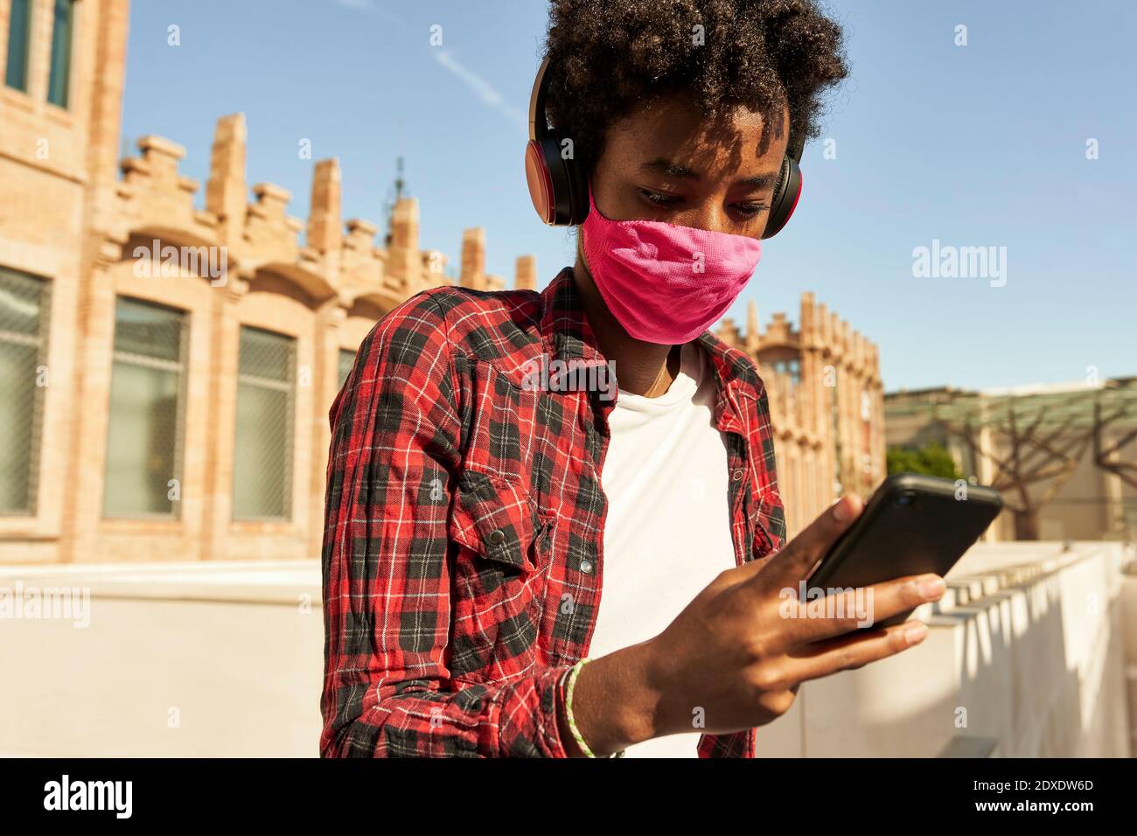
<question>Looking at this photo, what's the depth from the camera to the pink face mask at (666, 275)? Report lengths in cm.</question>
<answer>~98.3 centimetres.</answer>
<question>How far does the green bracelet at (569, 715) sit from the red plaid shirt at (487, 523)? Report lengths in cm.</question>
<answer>~15.3 centimetres.</answer>
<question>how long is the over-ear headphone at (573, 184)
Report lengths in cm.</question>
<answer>~21.7 centimetres.</answer>
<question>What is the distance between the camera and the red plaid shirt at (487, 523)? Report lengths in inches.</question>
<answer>~33.1 inches.</answer>
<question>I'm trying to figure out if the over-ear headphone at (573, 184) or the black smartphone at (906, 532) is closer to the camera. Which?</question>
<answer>The black smartphone.</answer>
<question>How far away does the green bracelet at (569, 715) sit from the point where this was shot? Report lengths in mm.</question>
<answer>~736 millimetres.</answer>
